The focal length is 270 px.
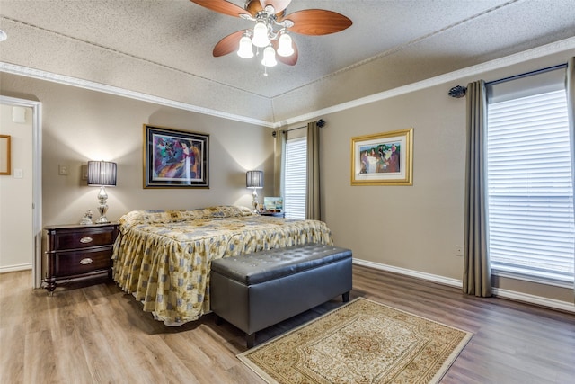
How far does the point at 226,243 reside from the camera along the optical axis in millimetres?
2518

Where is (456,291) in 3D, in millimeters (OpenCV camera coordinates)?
(1934, 1139, 3127)

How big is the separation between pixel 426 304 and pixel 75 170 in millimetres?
4355

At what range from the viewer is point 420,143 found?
3.61 metres

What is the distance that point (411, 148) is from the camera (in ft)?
12.1

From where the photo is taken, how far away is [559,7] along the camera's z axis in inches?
91.3

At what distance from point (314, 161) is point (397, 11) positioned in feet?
8.45

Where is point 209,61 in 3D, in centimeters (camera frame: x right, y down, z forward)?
(-98, -164, 345)

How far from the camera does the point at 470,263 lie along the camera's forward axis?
3045 mm

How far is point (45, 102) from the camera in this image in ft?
10.6

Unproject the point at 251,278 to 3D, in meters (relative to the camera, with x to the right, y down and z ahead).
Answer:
(-0.26, 0.63, 1.99)

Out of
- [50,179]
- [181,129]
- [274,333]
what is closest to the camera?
[274,333]

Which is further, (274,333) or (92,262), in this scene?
(92,262)

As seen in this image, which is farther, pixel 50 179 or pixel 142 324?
pixel 50 179

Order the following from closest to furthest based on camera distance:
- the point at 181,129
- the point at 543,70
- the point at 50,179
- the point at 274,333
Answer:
the point at 274,333 < the point at 543,70 < the point at 50,179 < the point at 181,129

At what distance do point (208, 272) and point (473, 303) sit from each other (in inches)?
104

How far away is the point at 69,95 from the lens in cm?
338

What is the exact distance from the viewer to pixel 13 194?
386cm

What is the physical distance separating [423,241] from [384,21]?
8.59ft

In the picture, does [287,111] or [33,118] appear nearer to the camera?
[33,118]

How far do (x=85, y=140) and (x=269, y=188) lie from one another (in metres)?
3.10

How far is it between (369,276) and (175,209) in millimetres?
3043

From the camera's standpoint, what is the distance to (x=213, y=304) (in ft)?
7.65
